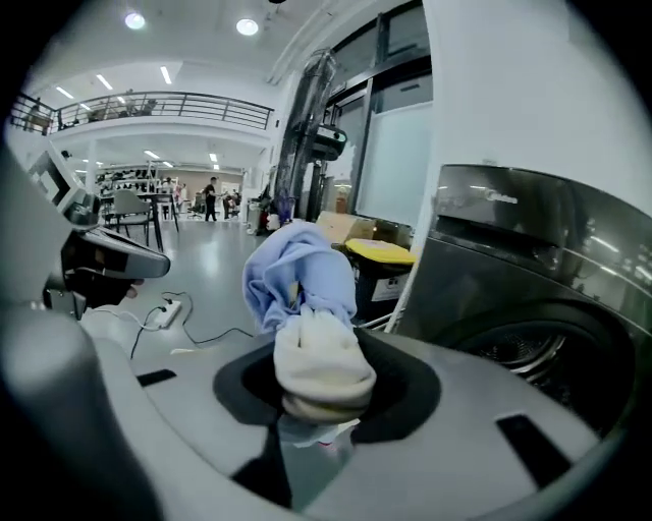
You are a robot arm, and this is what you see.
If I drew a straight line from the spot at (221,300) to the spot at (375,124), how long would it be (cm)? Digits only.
238.4

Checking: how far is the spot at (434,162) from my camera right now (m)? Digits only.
0.773

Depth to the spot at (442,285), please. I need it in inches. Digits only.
8.7

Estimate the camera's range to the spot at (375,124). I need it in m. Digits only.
1.465

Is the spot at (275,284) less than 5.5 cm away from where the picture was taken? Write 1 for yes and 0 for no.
0

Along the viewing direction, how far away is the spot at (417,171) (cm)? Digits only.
118.6

